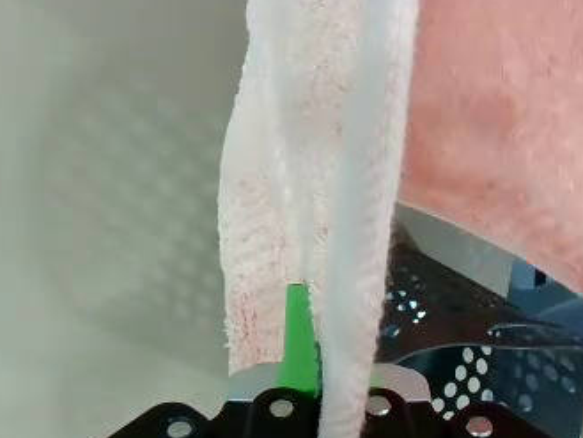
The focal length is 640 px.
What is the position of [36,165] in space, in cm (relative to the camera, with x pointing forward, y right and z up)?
(46.0, -19.4, 3.8)

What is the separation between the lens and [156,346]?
1.779 feet

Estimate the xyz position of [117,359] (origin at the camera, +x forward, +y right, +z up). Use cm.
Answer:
(53.7, -15.0, -12.3)

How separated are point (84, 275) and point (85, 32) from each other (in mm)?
193

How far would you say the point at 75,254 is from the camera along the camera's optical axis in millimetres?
493

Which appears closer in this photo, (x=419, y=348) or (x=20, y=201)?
(x=419, y=348)

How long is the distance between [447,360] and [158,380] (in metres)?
0.272

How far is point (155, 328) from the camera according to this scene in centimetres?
53.6

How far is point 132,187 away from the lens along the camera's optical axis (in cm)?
48.7

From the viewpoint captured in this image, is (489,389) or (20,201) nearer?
(20,201)

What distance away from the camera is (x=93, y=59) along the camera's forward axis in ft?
1.461

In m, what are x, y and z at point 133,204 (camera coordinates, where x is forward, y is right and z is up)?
(0.493, -0.124, 0.010)

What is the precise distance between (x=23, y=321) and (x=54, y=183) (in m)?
0.125

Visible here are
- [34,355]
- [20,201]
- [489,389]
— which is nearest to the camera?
[20,201]

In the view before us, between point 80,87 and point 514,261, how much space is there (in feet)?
1.446

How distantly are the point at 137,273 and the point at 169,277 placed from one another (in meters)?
0.027

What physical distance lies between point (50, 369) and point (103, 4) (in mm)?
309

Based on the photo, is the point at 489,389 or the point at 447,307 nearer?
the point at 447,307

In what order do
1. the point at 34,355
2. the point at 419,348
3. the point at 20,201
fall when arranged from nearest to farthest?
the point at 419,348 → the point at 20,201 → the point at 34,355

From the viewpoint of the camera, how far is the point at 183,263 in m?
0.522

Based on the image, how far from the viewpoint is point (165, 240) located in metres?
0.510

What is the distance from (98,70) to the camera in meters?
0.449

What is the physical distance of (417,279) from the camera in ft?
1.505
